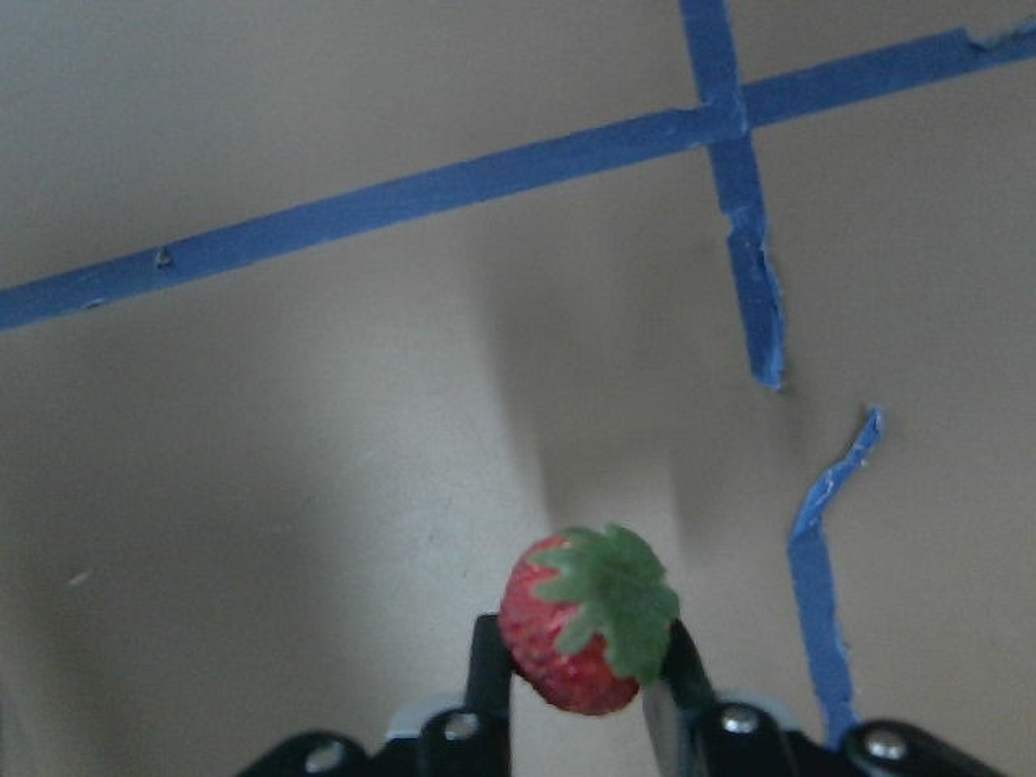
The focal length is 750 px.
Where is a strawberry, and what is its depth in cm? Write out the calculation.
Position in the image: (588, 606)
Edges: (549, 535), (631, 699)
Size in the image = √((631 - 549)² + (699 - 535)²) = 183 px
Real size ≈ 3.3 cm
Distance from the camera = focal length × real size / size in the image = 750 × 3.3 / 183 = 13.5 cm
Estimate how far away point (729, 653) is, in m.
0.190
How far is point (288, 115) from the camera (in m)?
0.176
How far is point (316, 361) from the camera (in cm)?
18.5
